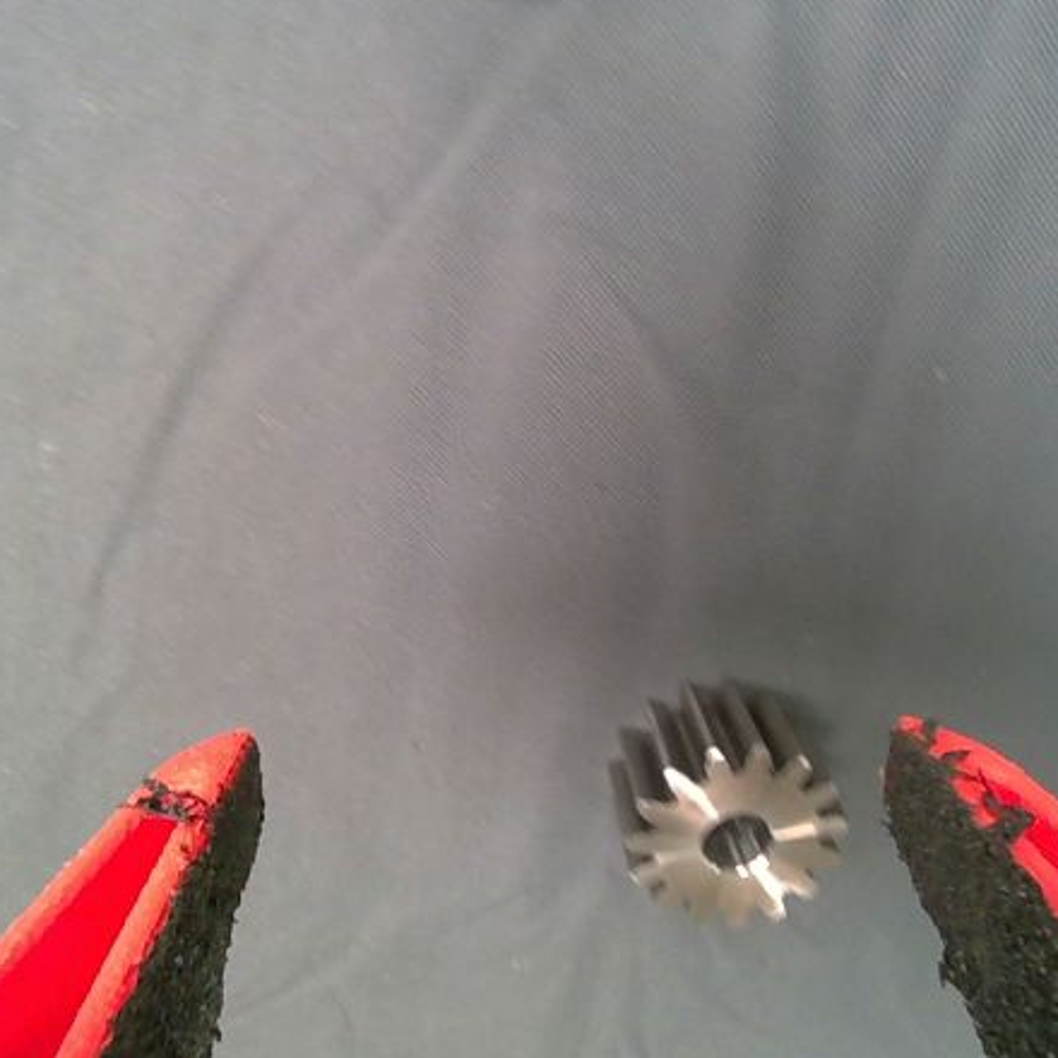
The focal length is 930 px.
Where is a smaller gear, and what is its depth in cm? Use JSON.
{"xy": [727, 801], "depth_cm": 20.5}
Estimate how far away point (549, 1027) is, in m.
0.247
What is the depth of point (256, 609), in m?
0.205
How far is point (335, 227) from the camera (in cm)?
18.4
